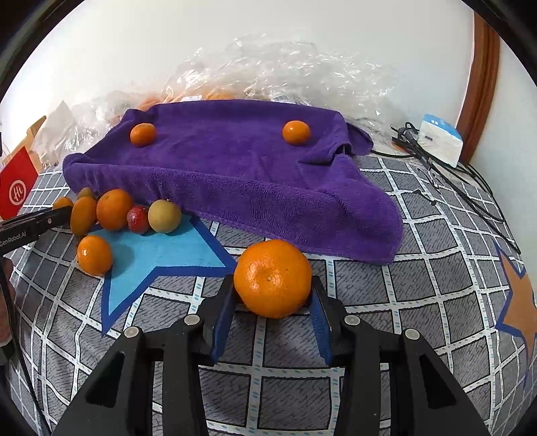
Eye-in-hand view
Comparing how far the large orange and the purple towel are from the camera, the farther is the purple towel.
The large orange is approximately 3.9 centimeters in width.
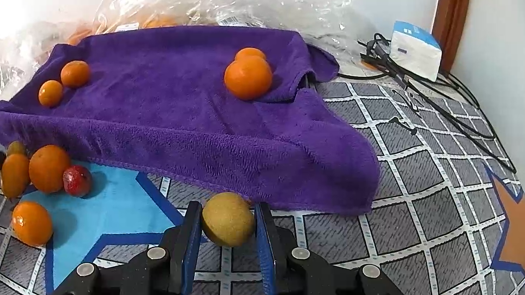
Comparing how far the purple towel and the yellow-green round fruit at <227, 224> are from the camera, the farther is the purple towel.
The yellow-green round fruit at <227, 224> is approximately 2.5 centimeters in width.
